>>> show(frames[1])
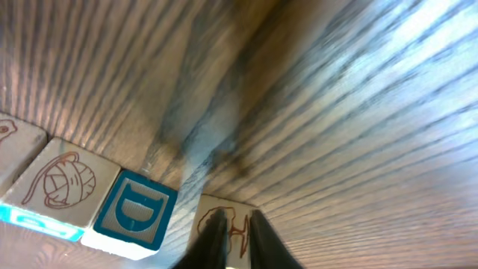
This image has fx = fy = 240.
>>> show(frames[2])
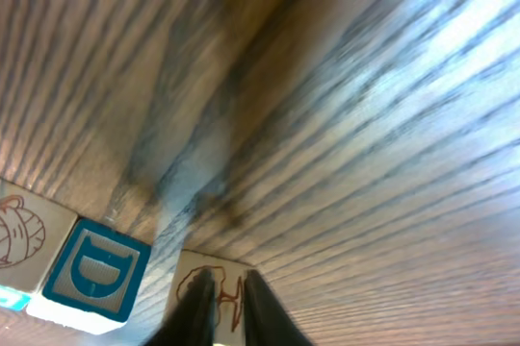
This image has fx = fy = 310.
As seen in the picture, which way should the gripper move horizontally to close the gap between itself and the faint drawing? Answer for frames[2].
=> Left.
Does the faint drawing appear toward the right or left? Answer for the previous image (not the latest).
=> Left.
